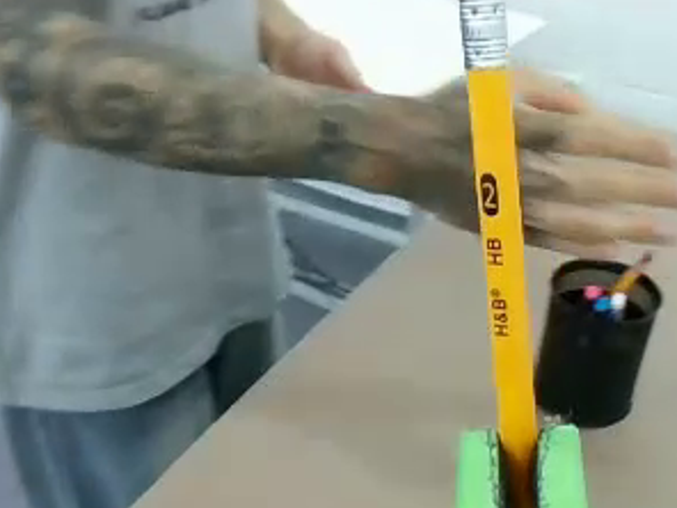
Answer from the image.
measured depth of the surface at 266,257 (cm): 81.7
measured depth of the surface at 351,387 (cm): 60.7
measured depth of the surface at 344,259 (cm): 244.2
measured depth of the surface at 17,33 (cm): 50.4
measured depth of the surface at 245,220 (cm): 77.9
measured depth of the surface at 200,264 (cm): 74.4
